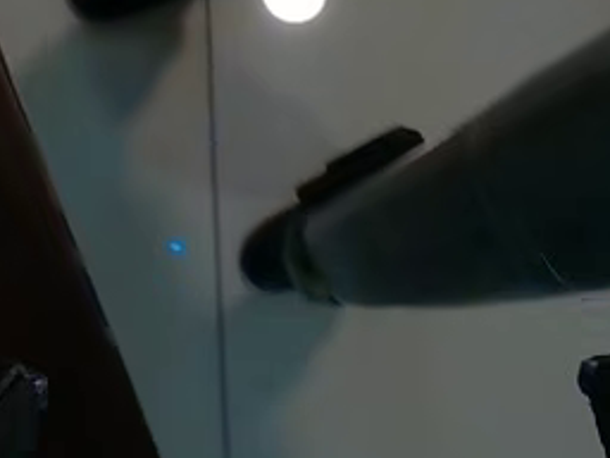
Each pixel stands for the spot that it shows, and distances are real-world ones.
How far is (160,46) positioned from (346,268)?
388 mm

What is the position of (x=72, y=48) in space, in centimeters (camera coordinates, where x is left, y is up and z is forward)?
(18.8, 14.5, 77.3)

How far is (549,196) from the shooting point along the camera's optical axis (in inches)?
11.75

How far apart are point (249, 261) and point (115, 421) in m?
0.64

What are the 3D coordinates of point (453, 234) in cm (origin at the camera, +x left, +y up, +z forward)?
(-5.2, -0.2, 35.0)

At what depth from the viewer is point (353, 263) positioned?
0.46m

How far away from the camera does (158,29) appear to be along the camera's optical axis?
790 millimetres

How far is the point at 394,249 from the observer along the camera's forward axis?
40.1 centimetres

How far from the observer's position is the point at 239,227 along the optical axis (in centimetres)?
77.8

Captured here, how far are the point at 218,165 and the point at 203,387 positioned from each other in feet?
0.59

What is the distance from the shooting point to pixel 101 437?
149mm

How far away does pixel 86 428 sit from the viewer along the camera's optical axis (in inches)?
5.85

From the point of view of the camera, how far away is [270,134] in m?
0.79

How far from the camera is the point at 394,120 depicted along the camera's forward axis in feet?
2.66

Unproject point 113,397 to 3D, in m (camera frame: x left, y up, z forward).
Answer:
(0.030, -0.027, 0.151)

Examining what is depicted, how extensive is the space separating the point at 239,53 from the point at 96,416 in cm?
65.9
